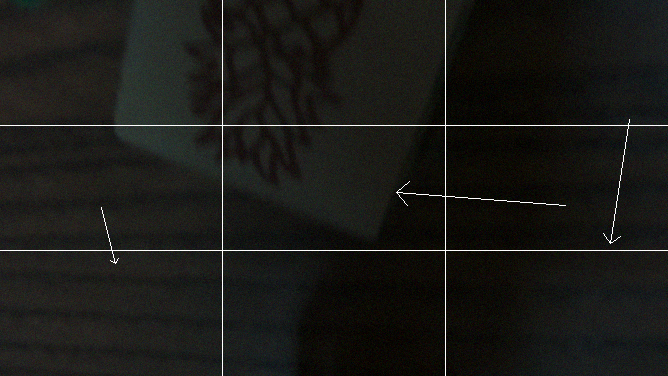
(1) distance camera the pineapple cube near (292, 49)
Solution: about 57 millimetres
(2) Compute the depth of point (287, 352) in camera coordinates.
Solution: about 102 millimetres
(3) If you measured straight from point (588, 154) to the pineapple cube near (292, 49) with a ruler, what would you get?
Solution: about 46 millimetres
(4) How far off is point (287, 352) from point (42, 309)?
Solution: about 49 millimetres
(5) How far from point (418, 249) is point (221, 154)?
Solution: about 40 millimetres
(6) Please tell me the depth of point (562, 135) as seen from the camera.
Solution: about 82 millimetres
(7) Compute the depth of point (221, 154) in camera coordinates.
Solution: about 61 millimetres
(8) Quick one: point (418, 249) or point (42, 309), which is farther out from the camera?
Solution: point (42, 309)
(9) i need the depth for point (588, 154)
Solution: about 82 millimetres
